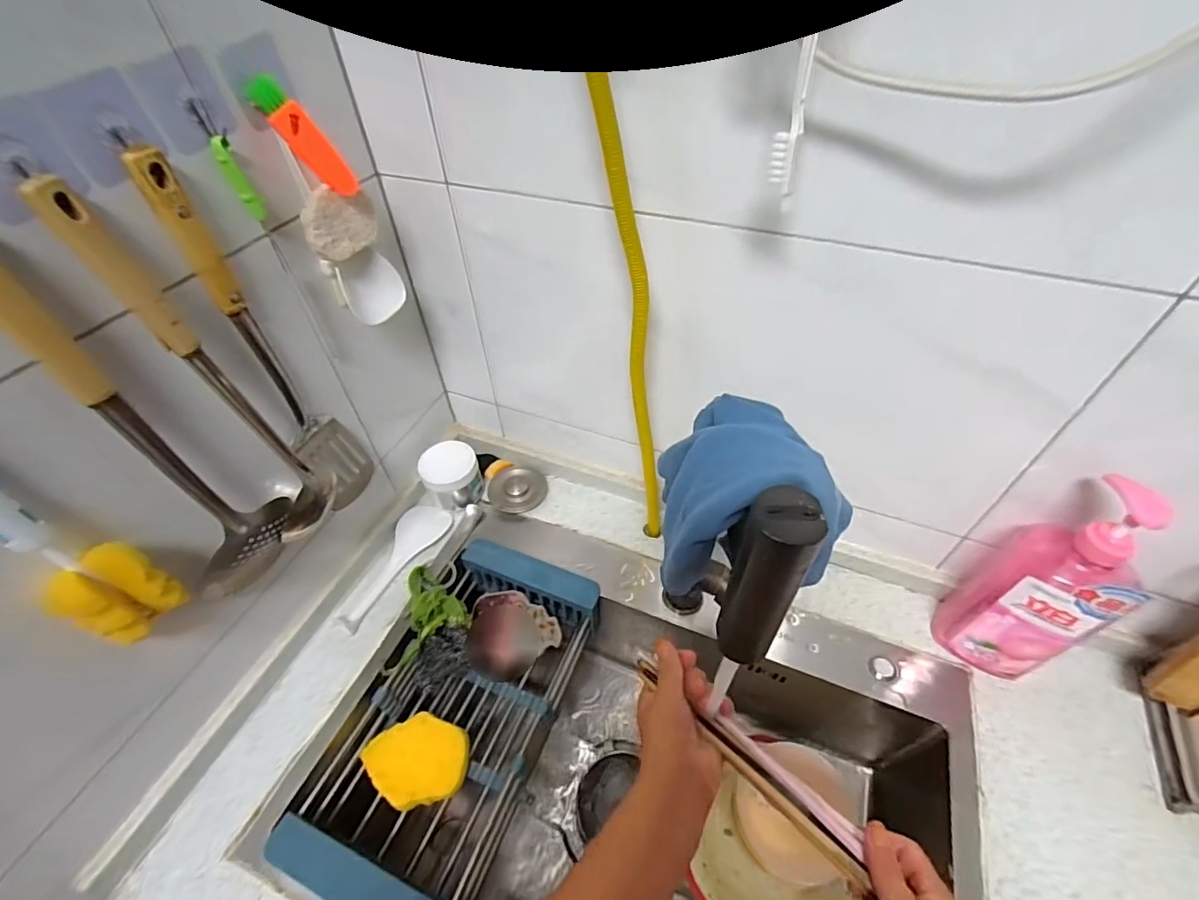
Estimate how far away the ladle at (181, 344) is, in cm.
41.3
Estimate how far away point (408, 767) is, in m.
0.56
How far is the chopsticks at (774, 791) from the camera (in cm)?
42.0
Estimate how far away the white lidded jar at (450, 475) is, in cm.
72.4
